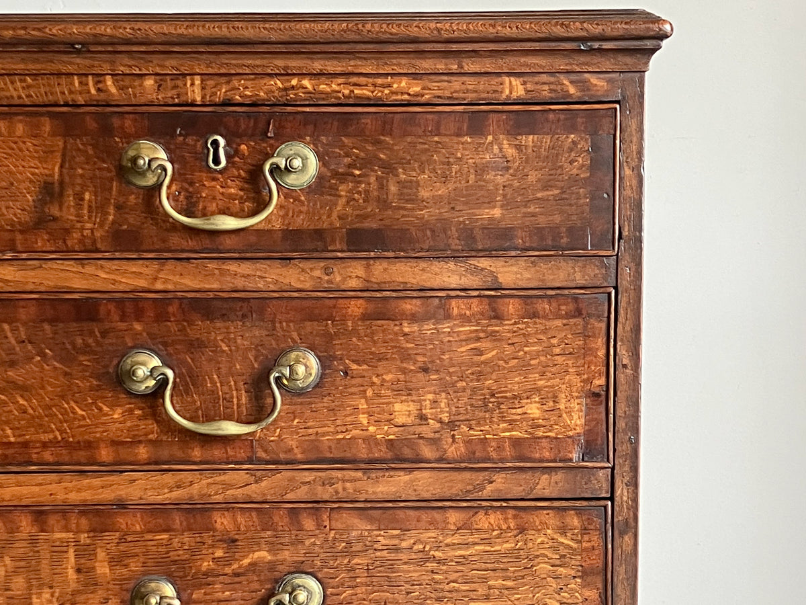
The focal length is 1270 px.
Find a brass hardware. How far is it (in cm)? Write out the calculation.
Pixel: (282, 372)
Endpoints: (124, 386), (316, 384)
Size in the image = √((316 - 124)² + (386 - 384)²) = 192 px
Physical size ≈ 12.0 cm
Distance from the camera = focal length × physical size / size in the image = 1270 × 12.0 / 192 = 79.4 cm
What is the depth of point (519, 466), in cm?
81.0
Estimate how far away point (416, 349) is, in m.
0.80
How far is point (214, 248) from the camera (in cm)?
79.5
